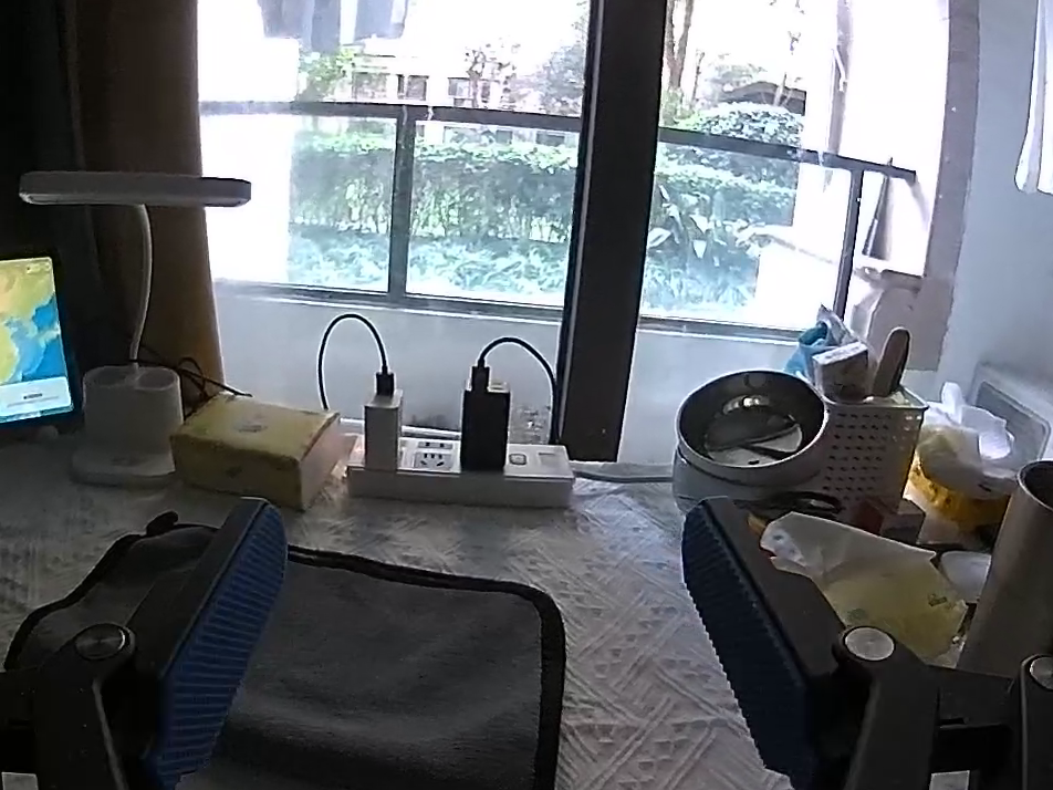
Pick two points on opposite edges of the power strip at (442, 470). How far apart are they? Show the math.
Real size ~ 18.9 cm
Endpoints: (348, 465), (573, 477)
Apparent size = sqrt((573 - 348)**2 + (477 - 465)**2) = 225 px
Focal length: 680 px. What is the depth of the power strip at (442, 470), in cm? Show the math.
Depth = focal length * real size / apparent size = 680 * 18.9 / 225 = 57.1 cm
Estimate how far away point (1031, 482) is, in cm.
28.4
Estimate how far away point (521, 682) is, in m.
0.331
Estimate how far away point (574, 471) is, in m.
0.611
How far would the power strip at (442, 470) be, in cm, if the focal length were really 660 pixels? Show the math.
Depth = focal length * real size / apparent size = 660 * 18.9 / 225 = 55.4 cm
